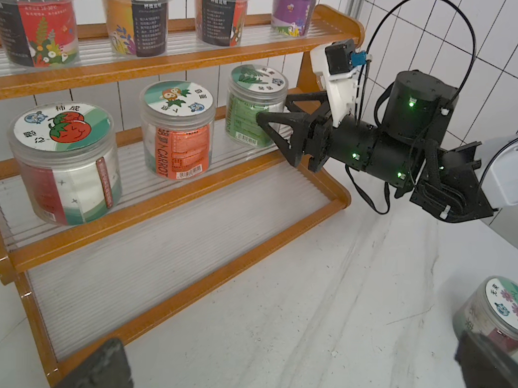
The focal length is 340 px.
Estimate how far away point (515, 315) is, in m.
0.436
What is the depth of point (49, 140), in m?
0.290
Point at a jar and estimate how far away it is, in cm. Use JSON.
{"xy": [179, 109], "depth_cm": 35.8}
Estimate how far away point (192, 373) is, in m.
0.388
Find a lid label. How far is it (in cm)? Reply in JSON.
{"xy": [56, 127], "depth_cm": 30.3}
